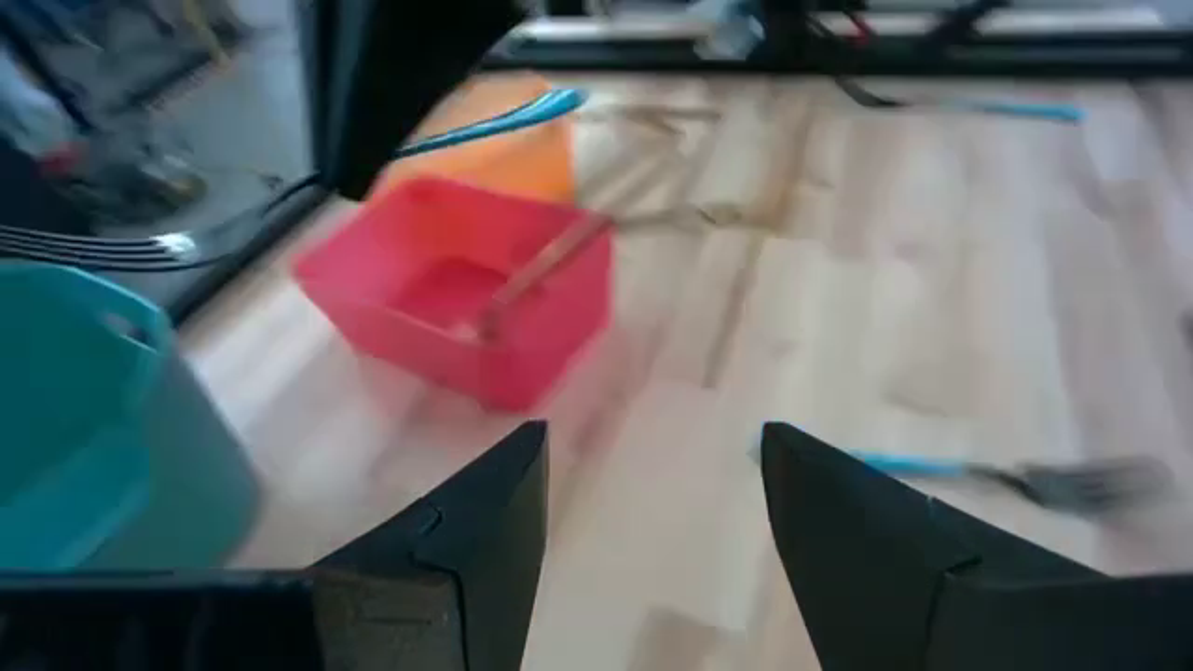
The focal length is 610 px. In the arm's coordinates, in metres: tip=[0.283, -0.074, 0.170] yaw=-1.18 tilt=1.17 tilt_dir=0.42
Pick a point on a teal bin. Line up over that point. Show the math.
Teal bin: pixel (151, 502)
Going straight down, the gripper lands: below the picture
Gap right in the picture: about -0.222 m
Gap up in the picture: about 0.078 m
Picture right, in the arm's axes = (cos(yaw), sin(yaw)) = (cos(-1.18), sin(-1.18)) = (0.381, -0.925)
Picture up, in the arm's axes = (-sin(yaw), cos(yaw)) = (0.925, 0.381)
Move = gap right * picture right + gap up * picture up = -0.222 * (0.381, -0.925) + 0.078 * (0.925, 0.381) = (-0.012, 0.235) m
New position = tip + move = (0.283, -0.074) + (-0.012, 0.235) = (0.271, 0.161) m
Distance to move = sqrt((-0.012)^2 + 0.235^2) = 0.235 m
Lined up before moving (within 0.02 m)? 0.235 >= 0.02, so no
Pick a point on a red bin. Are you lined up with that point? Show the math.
Red bin: pixel (403, 276)
Going straight down, the gripper lands: below the picture
Gap right in the picture: about -0.176 m
Gap up in the picture: about 0.302 m
Picture right, in the arm's axes = (cos(yaw), sin(yaw)) = (cos(-1.18), sin(-1.18)) = (0.381, -0.925)
Picture up, in the arm's axes = (-sin(yaw), cos(yaw)) = (0.925, 0.381)
Move = gap right * picture right + gap up * picture up = -0.176 * (0.381, -0.925) + 0.302 * (0.925, 0.381) = (0.212, 0.278) m
New position = tip + move = (0.283, -0.074) + (0.212, 0.278) = (0.495, 0.204) m
Distance to move = sqrt(0.212^2 + 0.278^2) = 0.350 m
Lined up (within 0.02 m)? 0.350 >= 0.02, so no
